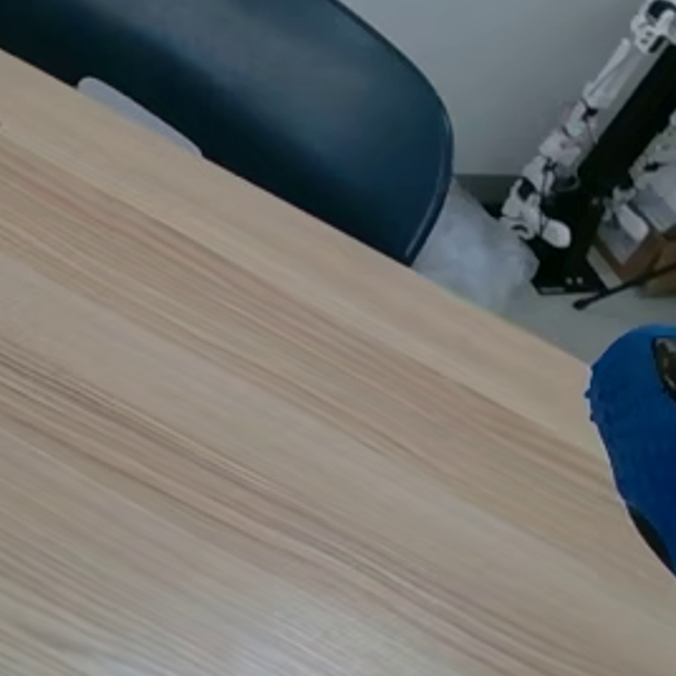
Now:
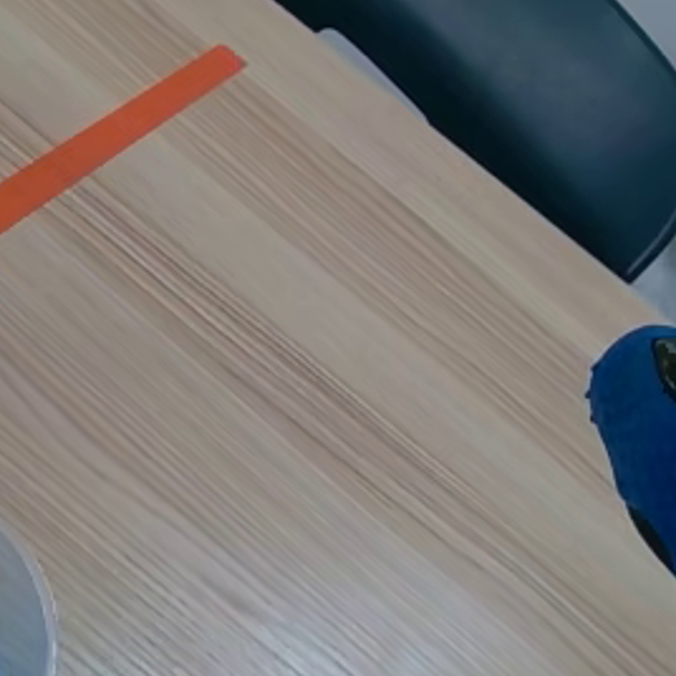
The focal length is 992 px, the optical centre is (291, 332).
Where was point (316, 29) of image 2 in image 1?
[73, 80]
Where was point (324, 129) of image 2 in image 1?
[86, 174]
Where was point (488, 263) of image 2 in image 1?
[267, 272]
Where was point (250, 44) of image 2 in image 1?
[2, 104]
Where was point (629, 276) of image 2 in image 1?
[408, 259]
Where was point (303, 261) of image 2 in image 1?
[82, 302]
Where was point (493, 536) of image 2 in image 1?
[308, 527]
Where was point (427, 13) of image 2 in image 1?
[173, 47]
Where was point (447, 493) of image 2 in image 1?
[257, 495]
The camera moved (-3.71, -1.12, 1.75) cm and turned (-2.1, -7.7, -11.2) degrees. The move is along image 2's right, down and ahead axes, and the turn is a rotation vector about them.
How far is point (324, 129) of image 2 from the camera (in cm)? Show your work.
In image 1: (86, 174)
Lens distortion: small
With the camera's turn undone = (86, 174) rotated by (2.1, 7.7, 11.2) degrees = (258, 116)
Shift in x = 258 - 324 = -66 px
Pixels from centre = 258 - 291 = -33 px
Depth = (focal length × move right - pixels from centre × move ahead) / shift = (992 × (-3.71) - (-33) × 1.75) / (-66) = (-3680.32 - (-57.75)) / (-66) = -3622.57 / (-66) = 54.9 cm
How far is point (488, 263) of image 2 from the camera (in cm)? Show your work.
In image 1: (267, 272)
Lens distortion: small
With the camera's turn undone = (267, 272) rotated by (2.1, 7.7, 11.2) degrees = (416, 245)
Shift in x = 416 - 488 = -72 px
Pixels from centre = 416 - 291 = 125 px
Depth = (focal length × move right - pixels from centre × move ahead) / shift = (992 × (-3.71) - 125 × 1.75) / (-72) = (-3680.32 - 218.75) / (-72) = -3899.07 / (-72) = 54.2 cm
